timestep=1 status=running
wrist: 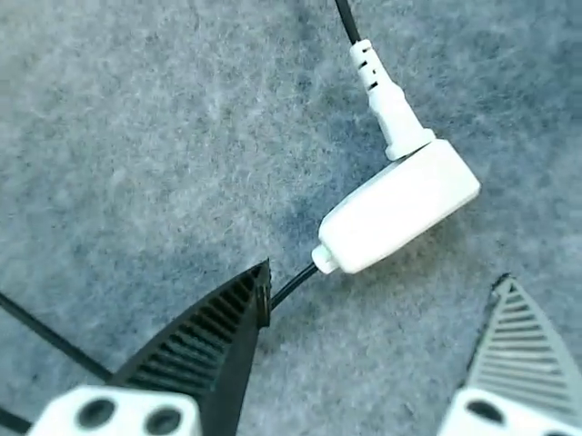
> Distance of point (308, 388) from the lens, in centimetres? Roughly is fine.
20 centimetres
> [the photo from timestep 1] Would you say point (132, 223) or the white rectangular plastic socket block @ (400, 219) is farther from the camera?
point (132, 223)
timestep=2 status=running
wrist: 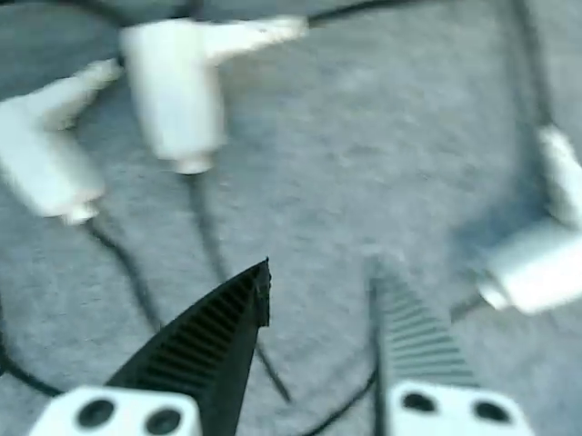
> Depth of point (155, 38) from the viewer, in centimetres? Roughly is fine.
18 centimetres
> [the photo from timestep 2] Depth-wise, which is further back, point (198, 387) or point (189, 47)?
point (189, 47)
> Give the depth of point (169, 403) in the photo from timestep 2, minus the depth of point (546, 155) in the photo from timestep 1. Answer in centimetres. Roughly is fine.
-9 centimetres
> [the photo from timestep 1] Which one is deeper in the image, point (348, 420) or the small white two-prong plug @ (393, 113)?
point (348, 420)
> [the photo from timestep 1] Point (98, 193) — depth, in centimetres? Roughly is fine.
21 centimetres
